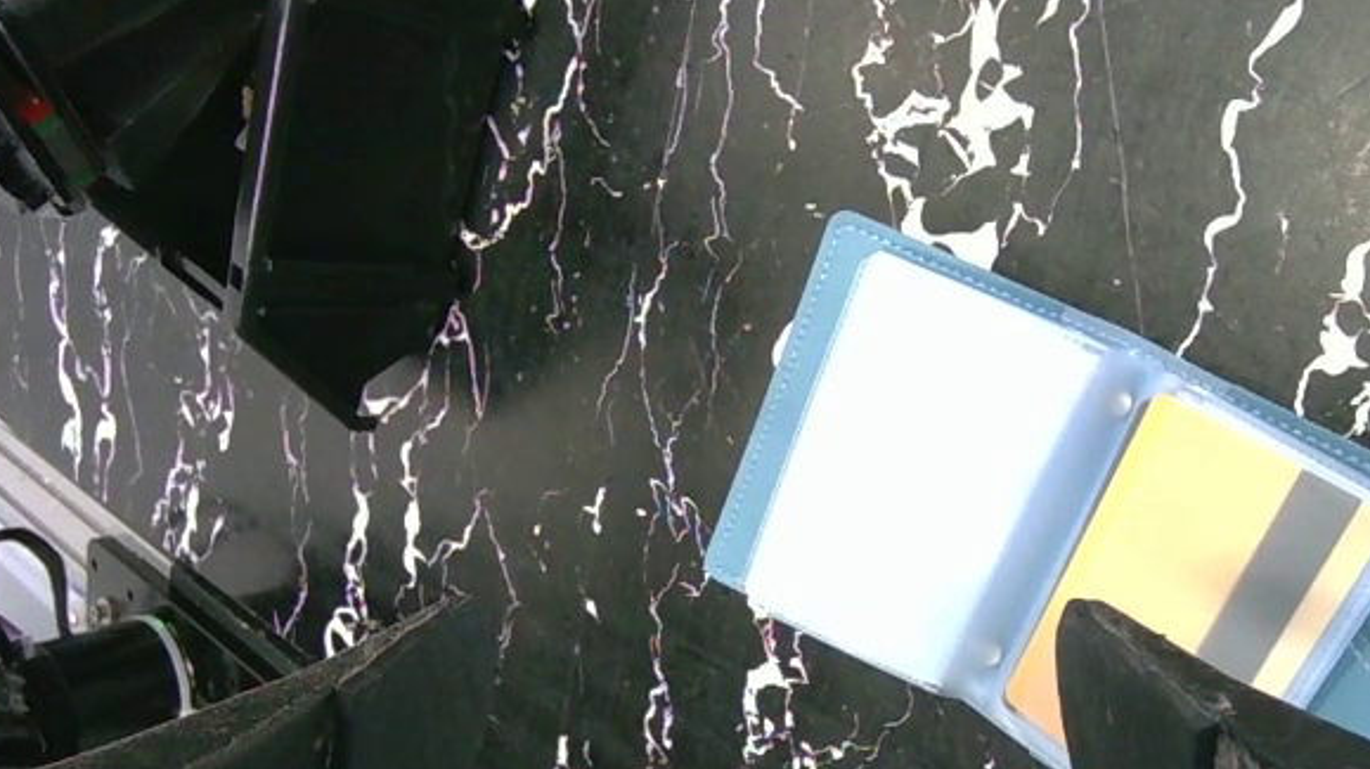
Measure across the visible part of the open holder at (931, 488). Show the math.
Actual span ≈ 10.0 cm
Edges: (1007, 735), (1188, 363)
Apparent span = √((1188 − 1007)² + (735 − 363)²) = 414 px
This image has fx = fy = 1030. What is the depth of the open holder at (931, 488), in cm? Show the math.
Distance from the camera = focal length × actual span / apparent span = 1030 × 10.0 / 414 = 24.9 cm
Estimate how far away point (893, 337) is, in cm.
23.8
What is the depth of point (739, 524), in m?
0.27
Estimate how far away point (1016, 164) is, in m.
0.24
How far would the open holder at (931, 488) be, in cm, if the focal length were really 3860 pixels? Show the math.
Distance from the camera = focal length × actual span / apparent span = 3860 × 10.0 / 414 = 93.2 cm
